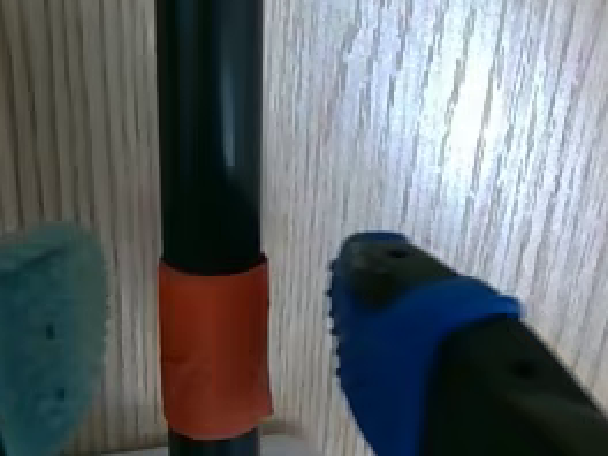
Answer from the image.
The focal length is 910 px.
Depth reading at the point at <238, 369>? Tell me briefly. Somewhere near 3.7 in.
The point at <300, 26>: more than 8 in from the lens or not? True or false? False
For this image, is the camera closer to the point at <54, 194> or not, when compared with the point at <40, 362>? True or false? False
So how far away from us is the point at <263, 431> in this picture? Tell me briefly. Close to 5.8 in.
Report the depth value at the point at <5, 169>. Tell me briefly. About 4.6 in.
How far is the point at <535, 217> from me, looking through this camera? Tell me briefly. Roughly 5.7 in from the viewpoint.
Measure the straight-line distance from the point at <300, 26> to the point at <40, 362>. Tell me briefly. My estimate is 2.2 in.
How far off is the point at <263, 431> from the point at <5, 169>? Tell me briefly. Roughly 2.4 in in a straight line.
